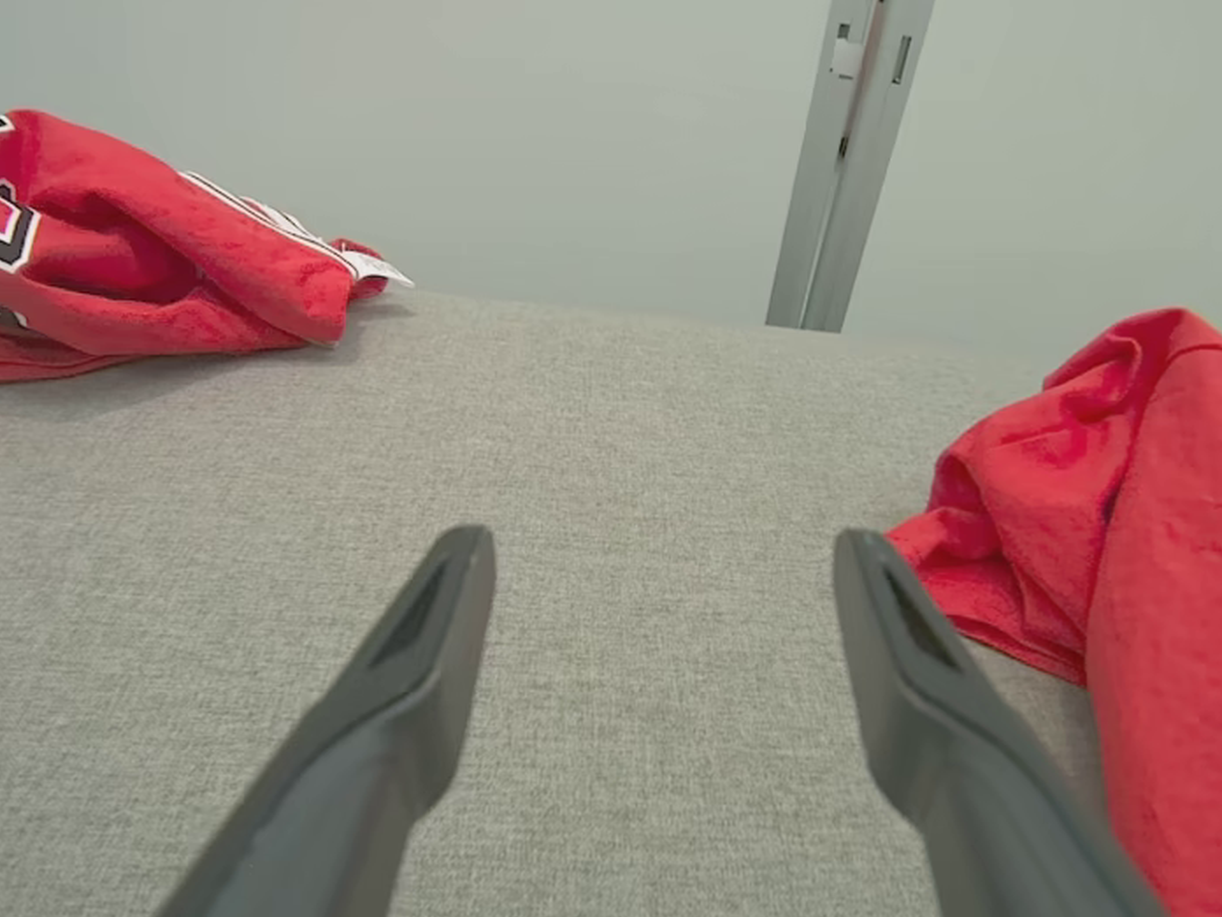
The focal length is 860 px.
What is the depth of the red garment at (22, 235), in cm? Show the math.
Actual size ≈ 10.0 cm
Edges: (7, 114), (41, 377)
Size in pixels = √((41 - 7)² + (377 - 114)²) = 265 px
Depth = focal length × actual size / size in pixels = 860 × 10.0 / 265 = 32.5 cm
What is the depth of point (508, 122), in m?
0.697
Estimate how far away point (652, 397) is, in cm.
37.4
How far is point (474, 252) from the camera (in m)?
0.757
